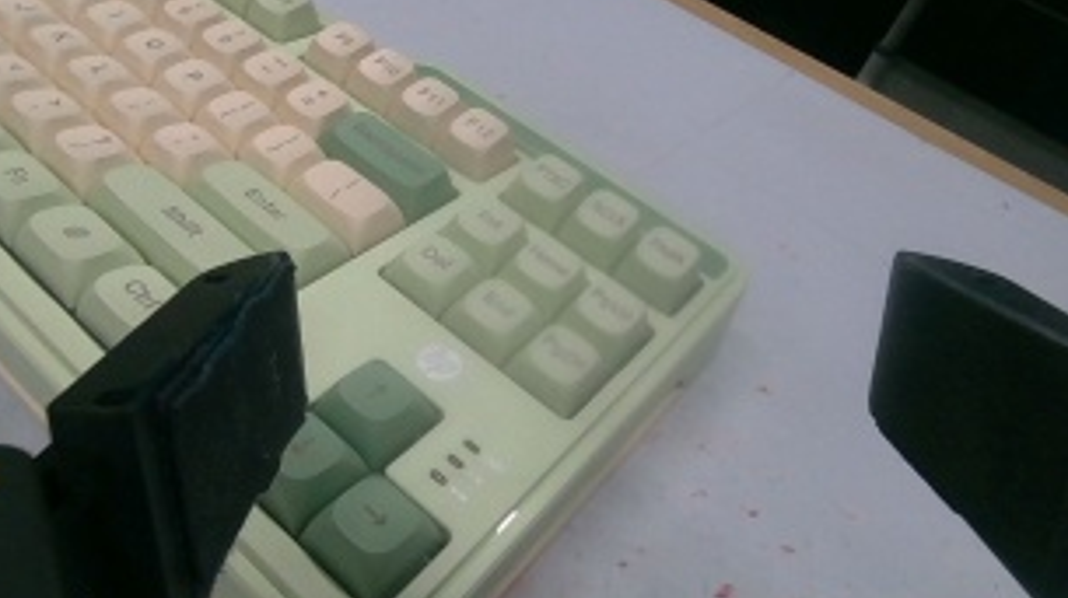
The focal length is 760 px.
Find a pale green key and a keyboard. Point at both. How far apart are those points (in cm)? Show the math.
Pale green key: at (187, 243), depth: about 16.5 cm
Keyboard: at (92, 113), depth: about 19.7 cm
Offset in the image plane: about 5.2 cm
Depth offset = 19.7 - 16.5 = 3.2 cm
Distance = sqrt(offset in the image plane^2 + depth offset^2) = sqrt(5.2^2 + 3.2^2) = 6.1 cm
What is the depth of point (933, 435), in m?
0.09
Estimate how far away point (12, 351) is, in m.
0.15
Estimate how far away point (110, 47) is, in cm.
21.8
